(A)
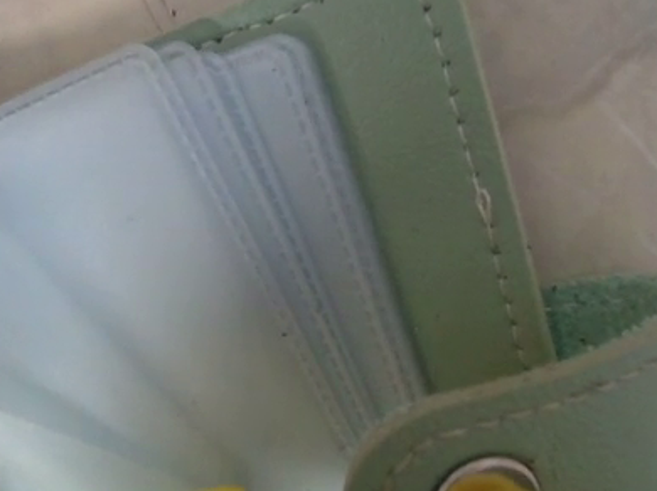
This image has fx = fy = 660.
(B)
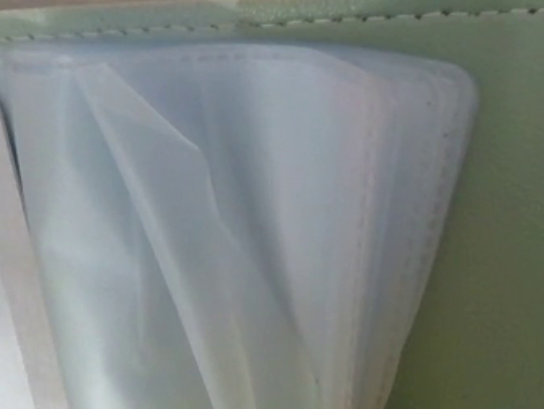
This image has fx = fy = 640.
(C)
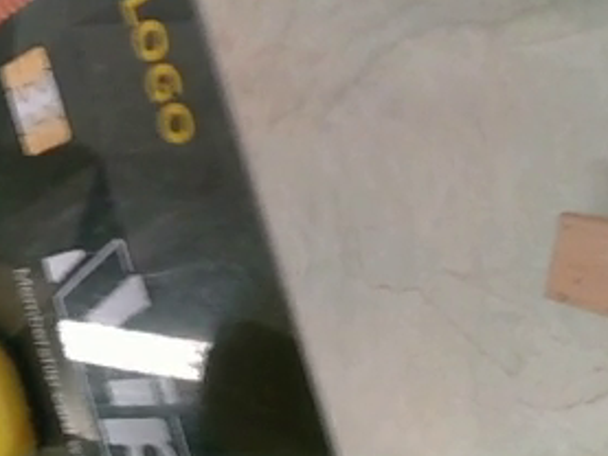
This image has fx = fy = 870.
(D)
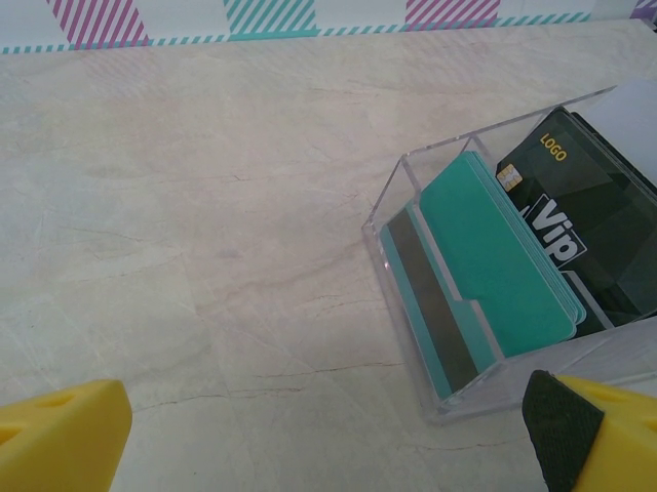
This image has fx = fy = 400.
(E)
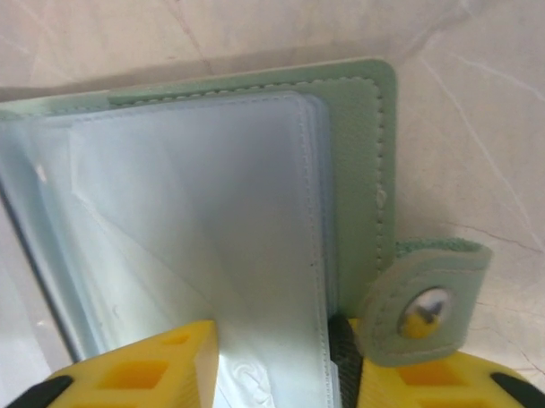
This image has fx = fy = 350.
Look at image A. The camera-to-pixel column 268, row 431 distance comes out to 9.0cm.
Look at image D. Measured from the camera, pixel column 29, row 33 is 40.9cm away.
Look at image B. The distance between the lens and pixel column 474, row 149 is 7.5cm.
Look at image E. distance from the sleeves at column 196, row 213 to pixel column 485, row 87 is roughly 6.7cm
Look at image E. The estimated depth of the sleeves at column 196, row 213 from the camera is 8.1cm.
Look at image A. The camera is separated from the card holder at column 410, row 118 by 7.2cm.
